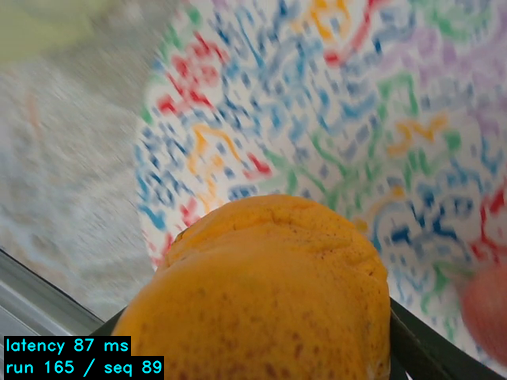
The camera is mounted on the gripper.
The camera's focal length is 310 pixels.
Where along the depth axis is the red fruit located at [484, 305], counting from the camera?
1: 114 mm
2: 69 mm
1: 114 mm
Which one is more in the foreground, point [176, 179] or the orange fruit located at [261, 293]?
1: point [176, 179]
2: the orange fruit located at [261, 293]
2: the orange fruit located at [261, 293]
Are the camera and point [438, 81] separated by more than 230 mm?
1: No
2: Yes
1: No
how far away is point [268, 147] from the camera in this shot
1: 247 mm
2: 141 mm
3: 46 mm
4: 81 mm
2: 141 mm
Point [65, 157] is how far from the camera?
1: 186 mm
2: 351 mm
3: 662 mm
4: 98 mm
1: 186 mm
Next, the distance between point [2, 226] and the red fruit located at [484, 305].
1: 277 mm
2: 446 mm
1: 277 mm
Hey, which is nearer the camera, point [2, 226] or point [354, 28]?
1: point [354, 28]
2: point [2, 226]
1: point [354, 28]
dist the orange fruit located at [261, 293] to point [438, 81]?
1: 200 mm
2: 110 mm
2: 110 mm
